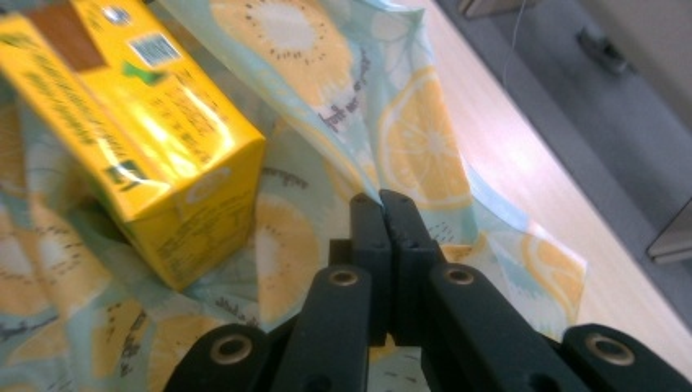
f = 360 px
distance the box located at (x=139, y=123) to the point at (x=33, y=178): 7.7 centimeters.
the point at (x=66, y=291) depth from viewpoint: 12.5 centimeters.
the box located at (x=139, y=123) camera distance: 9.1 centimeters.
